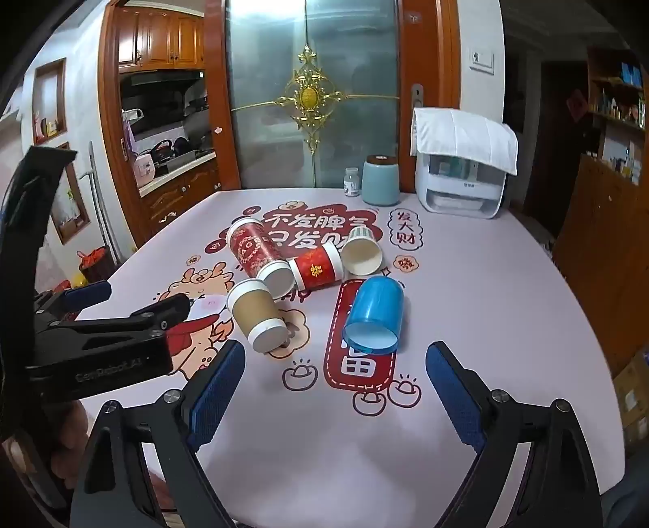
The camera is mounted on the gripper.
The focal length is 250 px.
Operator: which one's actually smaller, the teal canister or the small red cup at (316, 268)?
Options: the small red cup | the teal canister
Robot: the small red cup
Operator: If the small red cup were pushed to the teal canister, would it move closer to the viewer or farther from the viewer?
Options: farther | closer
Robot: farther
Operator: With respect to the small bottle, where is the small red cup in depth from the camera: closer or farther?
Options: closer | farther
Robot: closer
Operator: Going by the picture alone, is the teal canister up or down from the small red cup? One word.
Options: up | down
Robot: up
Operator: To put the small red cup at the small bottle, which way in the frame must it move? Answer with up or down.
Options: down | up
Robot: up
